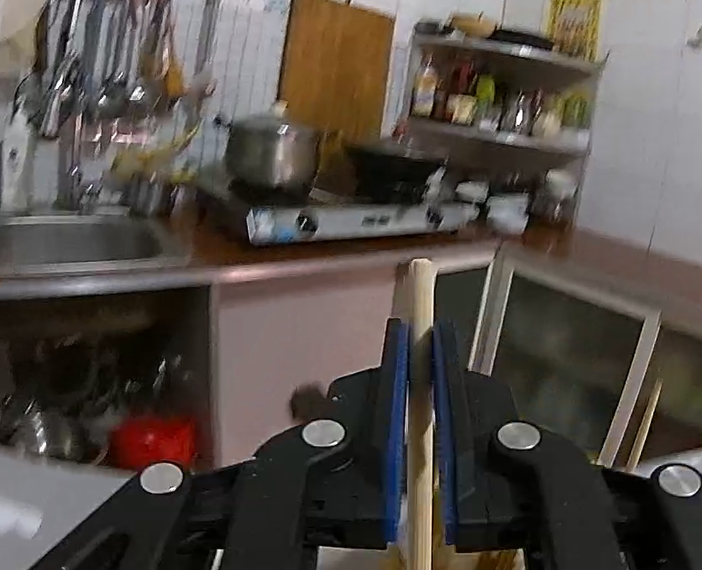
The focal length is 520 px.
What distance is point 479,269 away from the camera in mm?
1522

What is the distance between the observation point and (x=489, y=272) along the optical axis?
5.113 feet

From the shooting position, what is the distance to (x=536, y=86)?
72.67 inches

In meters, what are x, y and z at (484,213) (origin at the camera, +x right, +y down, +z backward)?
(0.476, -0.253, -1.806)

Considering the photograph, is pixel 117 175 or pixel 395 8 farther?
pixel 395 8

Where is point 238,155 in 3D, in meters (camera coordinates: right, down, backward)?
(-0.280, -0.309, -1.227)

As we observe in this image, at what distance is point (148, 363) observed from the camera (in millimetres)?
1353

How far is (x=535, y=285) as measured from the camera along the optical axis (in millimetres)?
1470

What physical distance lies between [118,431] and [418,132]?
4.829 ft

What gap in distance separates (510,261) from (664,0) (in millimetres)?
1161

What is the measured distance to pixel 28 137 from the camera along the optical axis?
1.104m

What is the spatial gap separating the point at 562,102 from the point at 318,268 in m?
1.273

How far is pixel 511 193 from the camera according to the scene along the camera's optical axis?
197.9cm

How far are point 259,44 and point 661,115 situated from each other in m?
1.419

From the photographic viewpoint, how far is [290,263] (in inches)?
43.45

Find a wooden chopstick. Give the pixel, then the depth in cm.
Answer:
(419, 555), 11.2 cm

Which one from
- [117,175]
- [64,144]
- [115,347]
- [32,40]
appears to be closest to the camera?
[32,40]

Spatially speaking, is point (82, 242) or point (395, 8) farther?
point (395, 8)
